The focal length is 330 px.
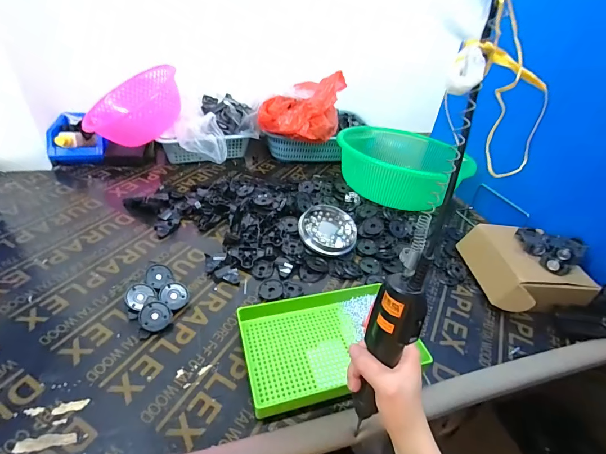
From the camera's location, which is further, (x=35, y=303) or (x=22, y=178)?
(x=22, y=178)

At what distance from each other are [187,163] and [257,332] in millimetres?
581

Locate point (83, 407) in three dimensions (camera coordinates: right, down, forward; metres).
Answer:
(-0.264, 0.217, 0.393)

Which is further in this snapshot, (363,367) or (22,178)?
(22,178)

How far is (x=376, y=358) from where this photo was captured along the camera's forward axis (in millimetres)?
315

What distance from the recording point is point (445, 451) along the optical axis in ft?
3.267

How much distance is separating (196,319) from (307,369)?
0.186 metres

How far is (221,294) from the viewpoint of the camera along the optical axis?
549 millimetres

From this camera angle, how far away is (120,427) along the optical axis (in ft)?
1.247

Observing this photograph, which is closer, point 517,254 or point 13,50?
point 517,254

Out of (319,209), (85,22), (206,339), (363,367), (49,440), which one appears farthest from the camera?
(85,22)

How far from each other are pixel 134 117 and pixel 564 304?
999mm

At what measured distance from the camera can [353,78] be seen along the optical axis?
0.996 m

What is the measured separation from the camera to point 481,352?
510 millimetres

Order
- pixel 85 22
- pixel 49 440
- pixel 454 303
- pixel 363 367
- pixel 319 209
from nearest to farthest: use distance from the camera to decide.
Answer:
pixel 363 367, pixel 49 440, pixel 454 303, pixel 319 209, pixel 85 22

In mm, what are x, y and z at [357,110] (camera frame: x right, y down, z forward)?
(169, -365, 1036)

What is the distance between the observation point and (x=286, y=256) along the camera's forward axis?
2.027 feet

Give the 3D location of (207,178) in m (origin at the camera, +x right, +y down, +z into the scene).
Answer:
(-0.245, -0.125, 0.844)

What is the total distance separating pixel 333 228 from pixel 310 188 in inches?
6.93

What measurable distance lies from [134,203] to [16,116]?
1.329 feet

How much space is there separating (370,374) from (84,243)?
1.887 ft

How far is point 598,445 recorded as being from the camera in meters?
0.899

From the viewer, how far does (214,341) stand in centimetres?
48.1
